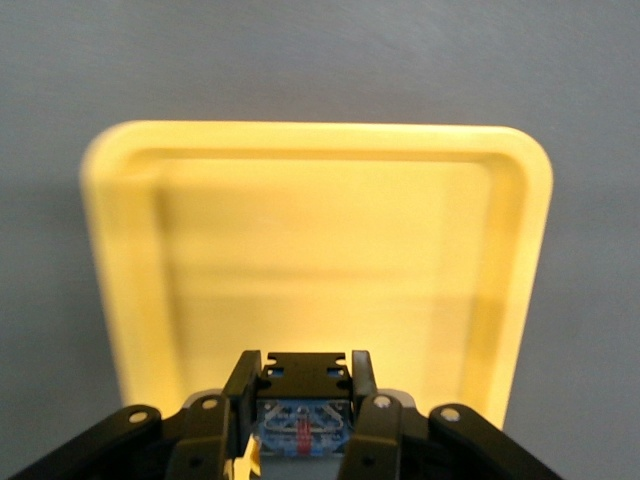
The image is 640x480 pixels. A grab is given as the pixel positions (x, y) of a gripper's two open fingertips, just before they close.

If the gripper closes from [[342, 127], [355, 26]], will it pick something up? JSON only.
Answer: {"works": false, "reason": "finger_hits_object"}

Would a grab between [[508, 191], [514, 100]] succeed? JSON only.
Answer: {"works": false, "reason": "finger_hits_object"}

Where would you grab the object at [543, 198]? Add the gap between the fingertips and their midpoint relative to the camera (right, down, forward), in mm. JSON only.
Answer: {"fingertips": [[321, 104], [321, 169]], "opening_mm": 38, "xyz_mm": [-1, -64, 237]}

